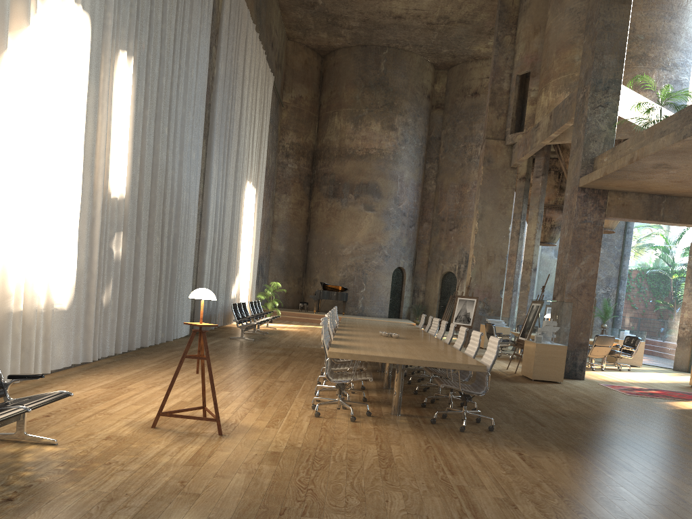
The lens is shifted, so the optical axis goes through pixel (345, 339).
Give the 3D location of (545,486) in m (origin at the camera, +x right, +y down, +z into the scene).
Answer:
(1.56, 1.15, 4.65)

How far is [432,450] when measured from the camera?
545cm

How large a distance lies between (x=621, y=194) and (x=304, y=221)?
54.8 feet

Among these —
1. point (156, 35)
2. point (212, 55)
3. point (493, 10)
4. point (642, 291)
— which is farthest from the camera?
point (642, 291)

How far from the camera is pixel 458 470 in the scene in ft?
16.1

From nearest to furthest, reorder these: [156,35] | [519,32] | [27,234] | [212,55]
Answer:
[27,234], [156,35], [212,55], [519,32]

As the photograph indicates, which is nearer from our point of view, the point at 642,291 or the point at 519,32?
the point at 519,32

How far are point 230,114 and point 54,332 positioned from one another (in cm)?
981

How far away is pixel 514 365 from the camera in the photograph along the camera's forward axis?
549 inches

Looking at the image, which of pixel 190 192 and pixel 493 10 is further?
pixel 493 10

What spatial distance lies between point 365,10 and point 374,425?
20.1 metres

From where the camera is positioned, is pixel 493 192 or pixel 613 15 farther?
pixel 493 192

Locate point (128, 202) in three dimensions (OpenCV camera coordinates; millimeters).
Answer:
(-3279, -2074, 8962)

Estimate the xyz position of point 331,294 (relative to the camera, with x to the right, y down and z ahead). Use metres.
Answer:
(-0.59, -1.84, 24.05)

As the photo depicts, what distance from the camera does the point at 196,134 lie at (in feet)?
40.5

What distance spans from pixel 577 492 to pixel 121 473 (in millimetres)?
3372

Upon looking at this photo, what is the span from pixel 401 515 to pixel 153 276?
7964mm

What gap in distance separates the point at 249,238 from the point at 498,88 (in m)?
9.14

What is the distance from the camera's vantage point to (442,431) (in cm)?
626

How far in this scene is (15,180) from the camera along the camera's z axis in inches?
235

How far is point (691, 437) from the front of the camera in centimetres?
719

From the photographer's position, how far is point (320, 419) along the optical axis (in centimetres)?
627

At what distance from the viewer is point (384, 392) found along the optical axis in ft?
27.4
